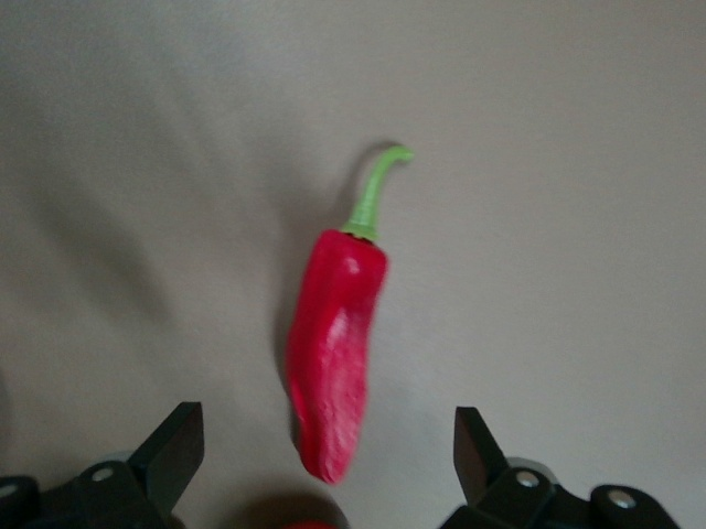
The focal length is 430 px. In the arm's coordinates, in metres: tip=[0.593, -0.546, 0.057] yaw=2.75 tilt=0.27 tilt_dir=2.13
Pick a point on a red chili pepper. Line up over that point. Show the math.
Red chili pepper: pixel (344, 276)
Spot straight below the gripper: (320, 398)
Gap right in the image ~ 0.012 m
Gap up in the image ~ 0.055 m
Image right, in the arm's axes = (cos(yaw), sin(yaw)) = (cos(2.75), sin(2.75)) = (-0.924, 0.382)
Image up, in the arm's axes = (-sin(yaw), cos(yaw)) = (-0.382, -0.924)
Move = gap right * image right + gap up * image up = 0.012 * (-0.924, 0.382) + 0.055 * (-0.382, -0.924) = (-0.032, -0.046) m
Goal = tip + move = (0.593, -0.546) + (-0.032, -0.046) = (0.561, -0.592) m
Length of the move = sqrt((-0.032)**2 + (-0.046)**2) = 0.056 m
Lined up before the move (within 0.02 m)? 0.056 >= 0.02, so no
